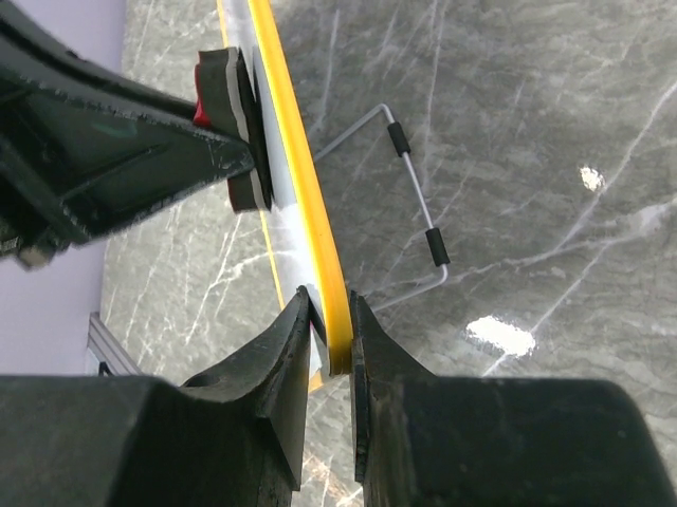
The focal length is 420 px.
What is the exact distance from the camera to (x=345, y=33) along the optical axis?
35.5cm

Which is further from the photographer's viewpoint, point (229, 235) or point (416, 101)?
point (229, 235)

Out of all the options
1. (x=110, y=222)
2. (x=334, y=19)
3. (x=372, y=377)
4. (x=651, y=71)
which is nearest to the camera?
(x=372, y=377)

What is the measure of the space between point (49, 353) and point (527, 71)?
90.2cm

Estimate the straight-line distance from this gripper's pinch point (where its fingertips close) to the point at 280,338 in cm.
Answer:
5.1

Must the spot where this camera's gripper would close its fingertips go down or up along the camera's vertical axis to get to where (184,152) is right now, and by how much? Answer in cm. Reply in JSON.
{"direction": "up", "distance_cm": 6.1}

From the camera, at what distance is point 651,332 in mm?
226

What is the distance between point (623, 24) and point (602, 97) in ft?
0.127

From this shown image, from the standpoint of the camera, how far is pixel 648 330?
22.7cm

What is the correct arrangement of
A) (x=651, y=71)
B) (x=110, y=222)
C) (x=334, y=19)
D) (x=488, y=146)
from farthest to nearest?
(x=334, y=19) > (x=488, y=146) > (x=651, y=71) > (x=110, y=222)

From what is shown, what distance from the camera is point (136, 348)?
672 mm

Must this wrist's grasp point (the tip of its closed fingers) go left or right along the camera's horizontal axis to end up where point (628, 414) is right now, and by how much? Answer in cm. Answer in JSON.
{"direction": "right", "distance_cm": 2.8}

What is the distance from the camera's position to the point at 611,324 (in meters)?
0.238

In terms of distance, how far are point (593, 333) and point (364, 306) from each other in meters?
0.187

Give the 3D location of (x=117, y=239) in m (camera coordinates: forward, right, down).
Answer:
(0.699, -0.388, -0.021)

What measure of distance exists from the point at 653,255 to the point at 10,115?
1.000 feet

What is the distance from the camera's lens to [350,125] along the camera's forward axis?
35.7 cm

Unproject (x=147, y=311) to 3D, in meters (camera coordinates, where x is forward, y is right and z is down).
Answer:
(0.637, -0.308, 0.092)

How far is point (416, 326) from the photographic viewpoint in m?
0.324

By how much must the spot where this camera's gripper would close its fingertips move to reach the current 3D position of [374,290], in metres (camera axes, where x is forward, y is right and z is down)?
(0.199, 0.029, 0.014)

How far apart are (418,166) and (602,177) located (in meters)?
0.124

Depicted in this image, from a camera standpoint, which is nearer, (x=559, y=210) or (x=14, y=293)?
(x=559, y=210)

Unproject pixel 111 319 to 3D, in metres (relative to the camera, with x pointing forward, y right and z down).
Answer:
(0.737, -0.421, 0.121)

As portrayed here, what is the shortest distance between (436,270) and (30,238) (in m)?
0.243

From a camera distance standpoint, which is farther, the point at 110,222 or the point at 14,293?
the point at 14,293

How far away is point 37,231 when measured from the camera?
16.8 cm

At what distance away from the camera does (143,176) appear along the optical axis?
0.597 ft
